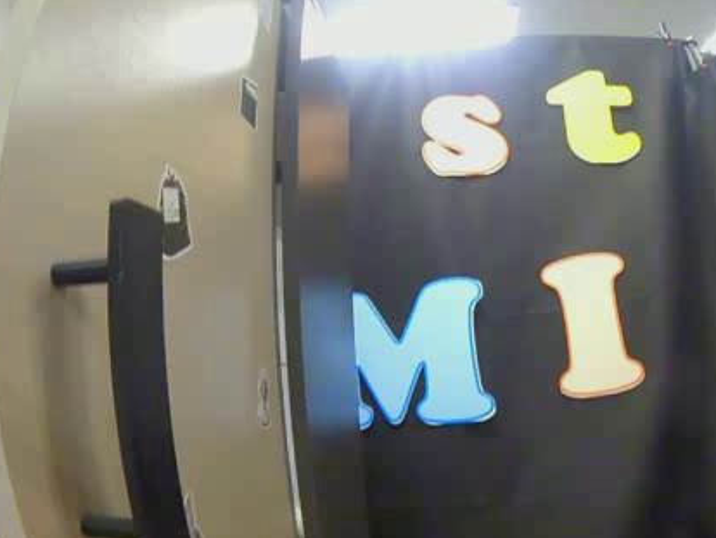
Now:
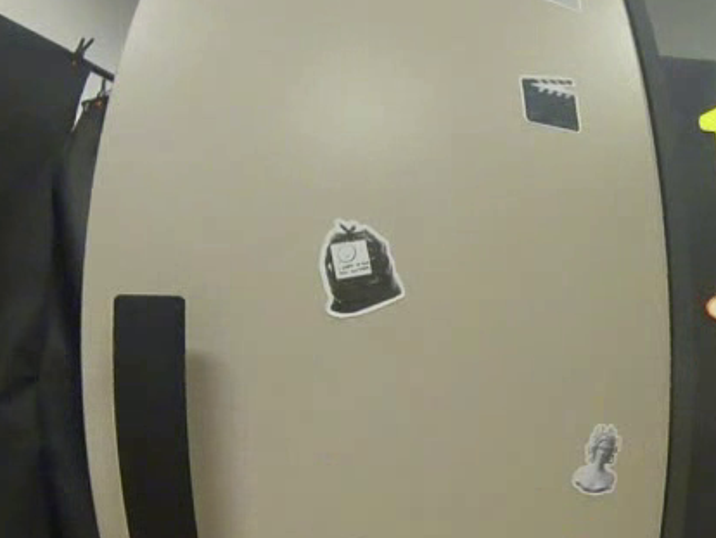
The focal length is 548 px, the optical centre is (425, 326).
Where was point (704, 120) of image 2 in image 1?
[552, 93]
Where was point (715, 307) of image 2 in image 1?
[548, 274]
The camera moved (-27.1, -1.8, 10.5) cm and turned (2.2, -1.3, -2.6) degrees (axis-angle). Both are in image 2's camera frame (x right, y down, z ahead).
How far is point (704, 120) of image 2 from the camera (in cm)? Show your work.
In image 1: (552, 93)
Lens distortion: too large to triangulate
Depth ≈ 98.8 cm
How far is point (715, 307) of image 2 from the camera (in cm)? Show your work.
In image 1: (548, 274)
Lens distortion: too large to triangulate
Depth ≈ 87.9 cm
